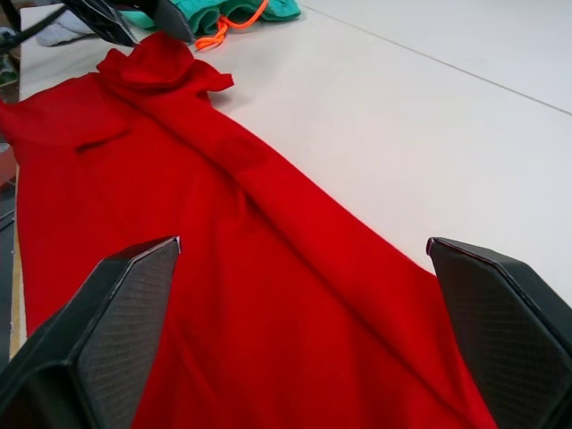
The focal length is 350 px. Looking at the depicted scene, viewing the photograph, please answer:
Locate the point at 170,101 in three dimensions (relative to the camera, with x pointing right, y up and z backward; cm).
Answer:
(-9.7, 9.1, -28.9)

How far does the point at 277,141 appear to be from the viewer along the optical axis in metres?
0.274

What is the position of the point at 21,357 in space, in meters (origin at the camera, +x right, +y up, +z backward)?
(-0.042, -0.023, -0.055)

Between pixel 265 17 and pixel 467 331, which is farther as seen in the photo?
pixel 265 17

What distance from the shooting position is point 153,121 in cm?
28.7

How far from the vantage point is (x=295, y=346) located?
152mm

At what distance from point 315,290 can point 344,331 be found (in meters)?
0.025

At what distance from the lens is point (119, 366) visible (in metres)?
0.065

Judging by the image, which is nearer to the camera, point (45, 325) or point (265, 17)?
point (45, 325)

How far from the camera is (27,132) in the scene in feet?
0.889

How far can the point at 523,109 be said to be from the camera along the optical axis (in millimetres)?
275

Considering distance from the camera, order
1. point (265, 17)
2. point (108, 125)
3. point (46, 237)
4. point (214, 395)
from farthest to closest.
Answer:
point (265, 17)
point (108, 125)
point (46, 237)
point (214, 395)

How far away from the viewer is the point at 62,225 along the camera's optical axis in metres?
0.207

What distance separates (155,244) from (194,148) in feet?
0.587

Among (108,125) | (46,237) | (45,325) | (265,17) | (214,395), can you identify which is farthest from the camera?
(265,17)

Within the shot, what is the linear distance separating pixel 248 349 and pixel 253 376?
0.012 metres

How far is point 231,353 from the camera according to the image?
0.152 meters

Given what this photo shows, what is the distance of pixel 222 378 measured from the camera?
14.4cm

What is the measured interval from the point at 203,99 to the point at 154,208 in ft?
0.426

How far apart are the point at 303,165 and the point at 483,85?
19.0 centimetres

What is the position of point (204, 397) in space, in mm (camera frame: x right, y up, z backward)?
(-33, -75, -140)

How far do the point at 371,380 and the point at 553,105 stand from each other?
0.880ft
